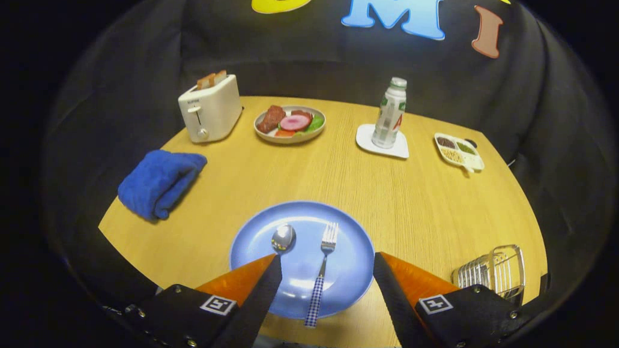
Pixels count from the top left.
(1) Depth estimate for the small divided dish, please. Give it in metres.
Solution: 0.436
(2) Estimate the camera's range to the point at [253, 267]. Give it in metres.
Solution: 0.118
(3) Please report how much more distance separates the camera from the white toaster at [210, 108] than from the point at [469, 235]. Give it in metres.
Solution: 0.154
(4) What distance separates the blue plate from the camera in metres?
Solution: 0.282
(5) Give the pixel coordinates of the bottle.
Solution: [391, 113]
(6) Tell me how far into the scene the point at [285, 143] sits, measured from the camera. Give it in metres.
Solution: 0.479
